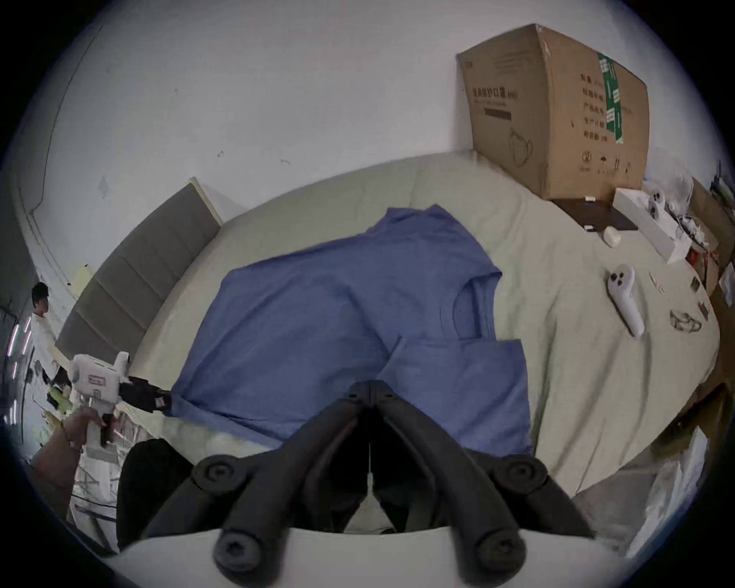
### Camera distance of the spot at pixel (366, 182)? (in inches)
30.0 in

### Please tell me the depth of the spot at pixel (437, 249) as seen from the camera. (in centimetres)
38.5 cm

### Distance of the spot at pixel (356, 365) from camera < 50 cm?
yep

